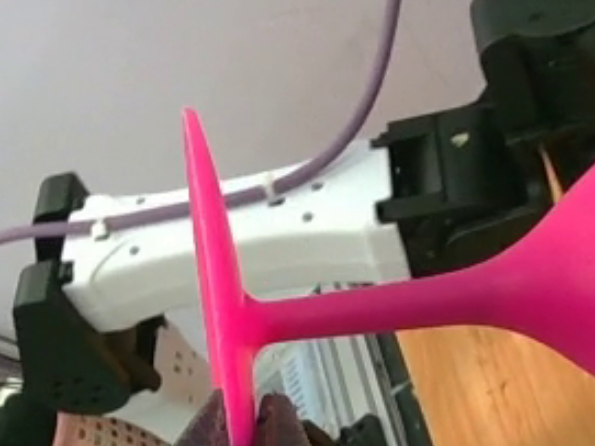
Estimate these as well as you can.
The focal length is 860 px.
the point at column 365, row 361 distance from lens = 88.6 cm.
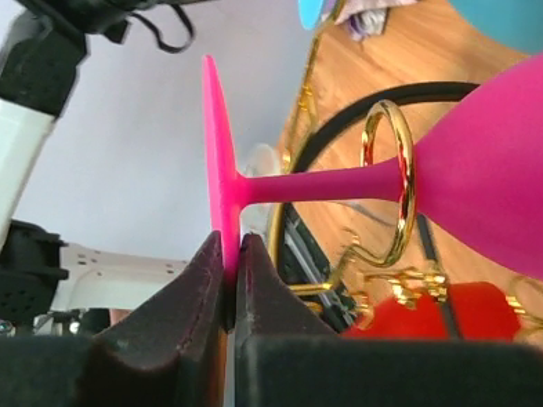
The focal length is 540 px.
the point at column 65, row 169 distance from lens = 87.0 cm.
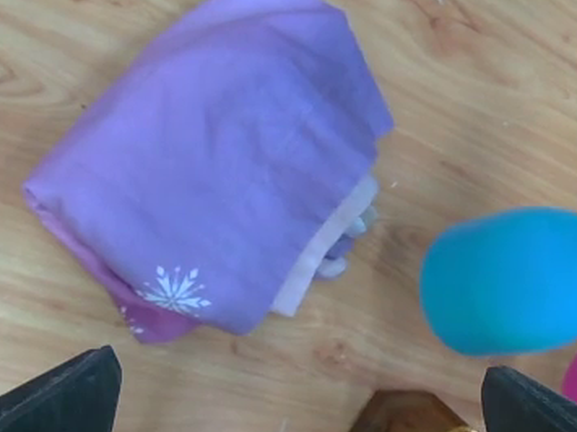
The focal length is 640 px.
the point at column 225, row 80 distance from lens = 37.3 cm.
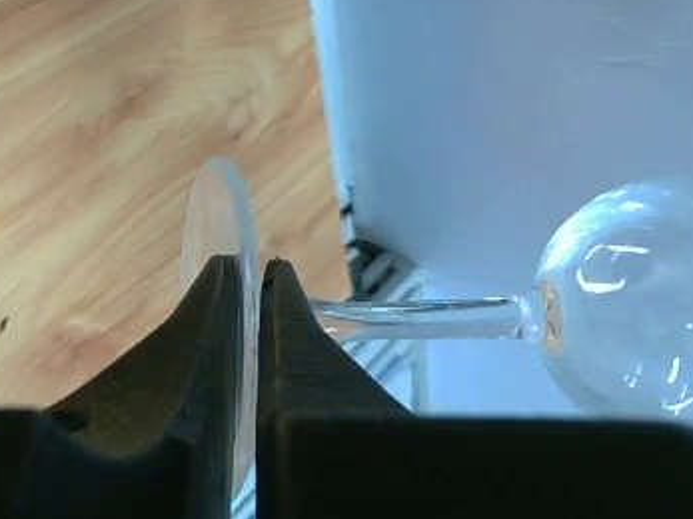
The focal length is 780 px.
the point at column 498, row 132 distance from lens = 39.9 cm.
